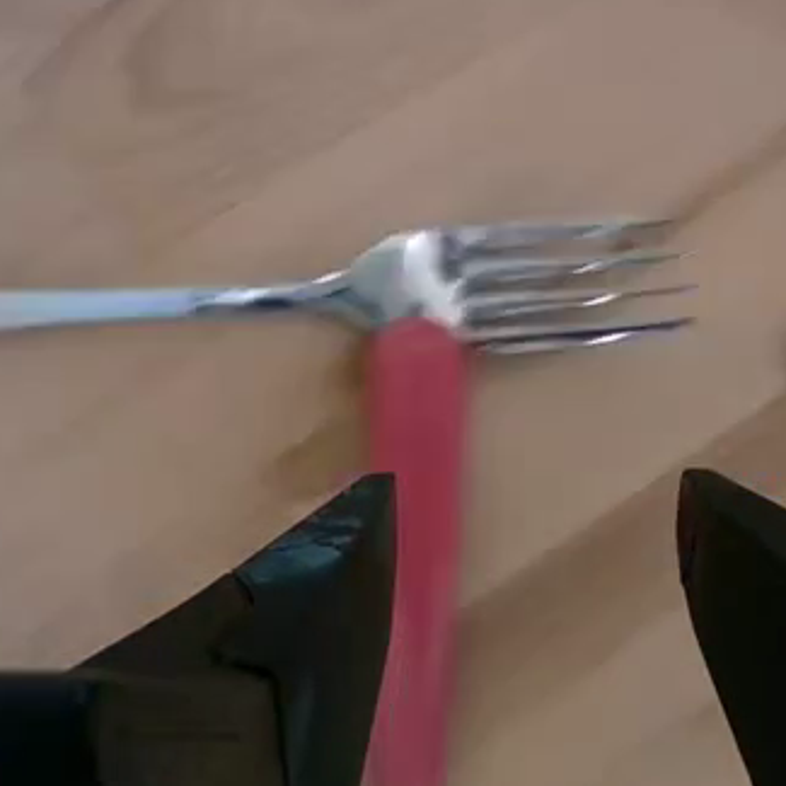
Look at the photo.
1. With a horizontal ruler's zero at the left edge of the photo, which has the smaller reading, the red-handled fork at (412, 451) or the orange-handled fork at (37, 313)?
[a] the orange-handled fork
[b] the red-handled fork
a
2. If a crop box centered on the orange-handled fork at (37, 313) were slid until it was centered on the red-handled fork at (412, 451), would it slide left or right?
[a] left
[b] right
b
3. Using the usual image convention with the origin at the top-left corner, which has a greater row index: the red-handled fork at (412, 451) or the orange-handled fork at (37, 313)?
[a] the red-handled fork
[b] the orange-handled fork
a
